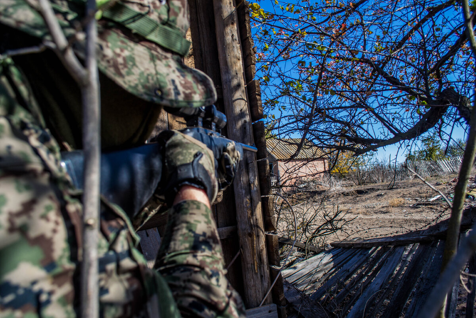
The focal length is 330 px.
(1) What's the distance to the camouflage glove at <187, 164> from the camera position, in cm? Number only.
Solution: 56.6
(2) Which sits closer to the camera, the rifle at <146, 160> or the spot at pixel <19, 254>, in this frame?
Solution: spot at pixel <19, 254>
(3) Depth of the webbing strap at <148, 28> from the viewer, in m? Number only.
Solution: 0.566
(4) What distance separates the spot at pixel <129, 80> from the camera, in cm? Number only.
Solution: 51.8
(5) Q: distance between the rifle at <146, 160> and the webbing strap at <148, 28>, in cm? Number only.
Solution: 22.8
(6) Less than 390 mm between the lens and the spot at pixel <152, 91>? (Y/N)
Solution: N
